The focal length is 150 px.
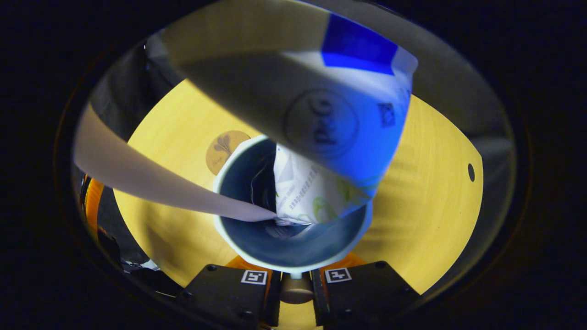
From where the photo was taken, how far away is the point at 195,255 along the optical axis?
5.42 inches

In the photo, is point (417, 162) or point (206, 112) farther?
point (206, 112)

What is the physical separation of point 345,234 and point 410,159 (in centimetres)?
19.0

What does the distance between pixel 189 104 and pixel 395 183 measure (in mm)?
432

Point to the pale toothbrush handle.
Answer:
[151, 178]

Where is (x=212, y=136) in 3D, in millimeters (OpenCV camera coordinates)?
(-130, -58, 203)

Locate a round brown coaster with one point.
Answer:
(227, 149)

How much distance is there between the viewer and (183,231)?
0.495 ft

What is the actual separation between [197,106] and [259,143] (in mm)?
282

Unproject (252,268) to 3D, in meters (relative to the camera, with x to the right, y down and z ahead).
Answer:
(-0.025, 0.066, 0.065)

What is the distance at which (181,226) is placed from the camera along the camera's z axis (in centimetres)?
15.4

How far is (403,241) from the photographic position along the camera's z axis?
130mm

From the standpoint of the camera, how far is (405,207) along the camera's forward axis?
14.7cm

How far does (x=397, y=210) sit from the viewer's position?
0.147 meters

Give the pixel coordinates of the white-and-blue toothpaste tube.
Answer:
(339,128)

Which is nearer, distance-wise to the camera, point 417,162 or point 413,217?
point 413,217

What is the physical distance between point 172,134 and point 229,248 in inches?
10.42

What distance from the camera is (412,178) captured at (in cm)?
16.0

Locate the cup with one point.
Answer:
(257, 243)

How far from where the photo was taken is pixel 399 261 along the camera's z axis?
12.0 centimetres

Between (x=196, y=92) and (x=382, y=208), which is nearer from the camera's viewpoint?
(x=382, y=208)
